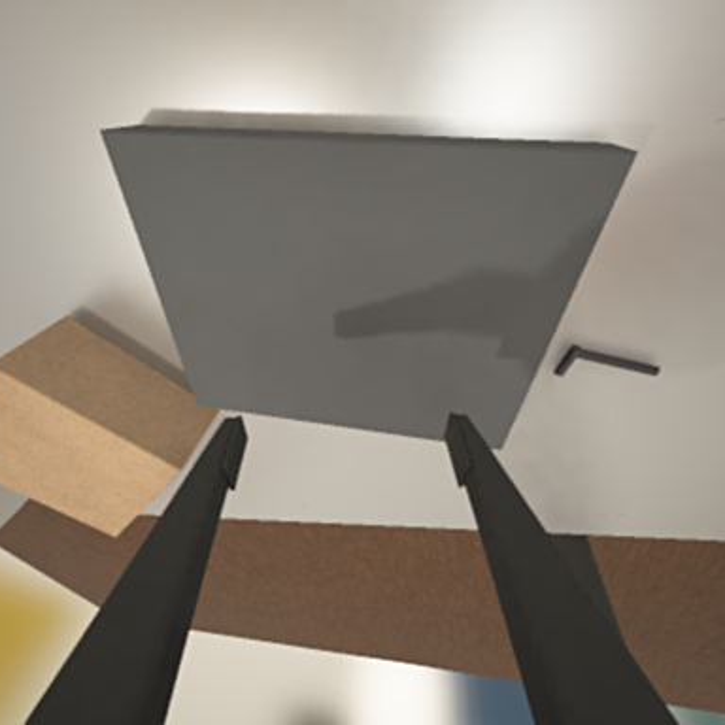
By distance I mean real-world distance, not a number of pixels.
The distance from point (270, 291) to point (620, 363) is 167mm.
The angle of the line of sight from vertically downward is 39 deg.
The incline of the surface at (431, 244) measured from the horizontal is 0 deg.
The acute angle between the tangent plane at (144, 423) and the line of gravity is 0 deg.
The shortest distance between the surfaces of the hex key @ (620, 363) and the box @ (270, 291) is 17mm.
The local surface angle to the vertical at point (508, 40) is 90 deg.
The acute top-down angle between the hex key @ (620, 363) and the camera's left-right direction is 11 deg.
